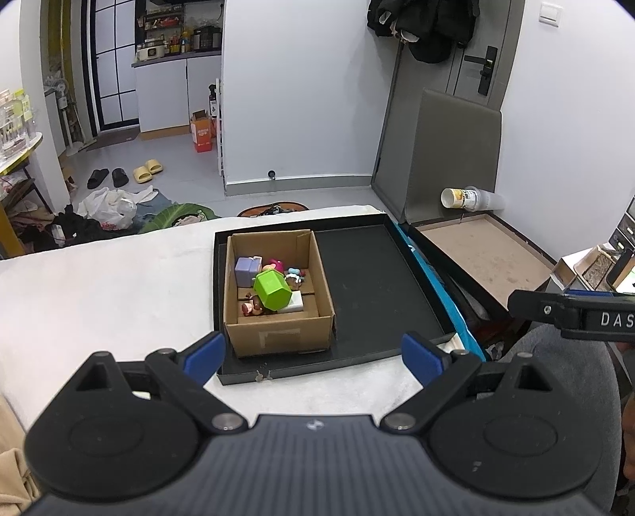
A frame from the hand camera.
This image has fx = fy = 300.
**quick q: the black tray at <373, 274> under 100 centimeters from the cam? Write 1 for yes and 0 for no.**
1

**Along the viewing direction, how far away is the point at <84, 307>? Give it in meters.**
0.474

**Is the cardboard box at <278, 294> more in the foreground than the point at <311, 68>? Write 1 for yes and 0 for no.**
1

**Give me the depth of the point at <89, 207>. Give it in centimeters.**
113.4

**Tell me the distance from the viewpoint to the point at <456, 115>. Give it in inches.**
30.1

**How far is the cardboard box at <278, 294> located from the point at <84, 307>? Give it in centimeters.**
42.2

